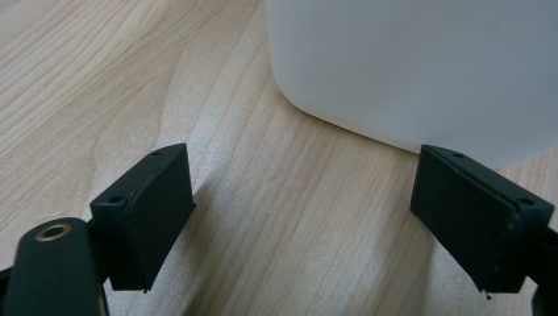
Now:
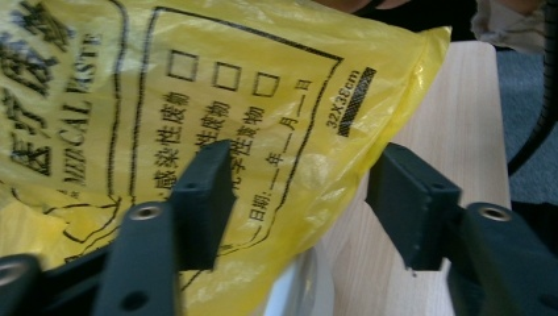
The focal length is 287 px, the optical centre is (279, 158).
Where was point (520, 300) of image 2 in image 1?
on the gripper
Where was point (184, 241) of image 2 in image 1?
on the gripper
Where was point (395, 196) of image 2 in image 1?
on the gripper
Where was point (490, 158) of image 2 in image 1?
out of view
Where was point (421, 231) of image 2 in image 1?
on the gripper
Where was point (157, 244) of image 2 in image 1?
on the gripper
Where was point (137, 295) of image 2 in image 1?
on the gripper
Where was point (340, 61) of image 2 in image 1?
out of view
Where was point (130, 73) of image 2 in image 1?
out of view
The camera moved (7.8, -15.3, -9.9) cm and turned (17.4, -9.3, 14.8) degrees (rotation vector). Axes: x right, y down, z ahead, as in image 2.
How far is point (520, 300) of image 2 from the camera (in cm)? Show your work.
Match in image 1: it moves with the camera, so can't triangulate
Depth ≈ 4.6 cm
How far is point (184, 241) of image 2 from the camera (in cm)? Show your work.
Match in image 1: it moves with the camera, so can't triangulate
Depth ≈ 8.0 cm
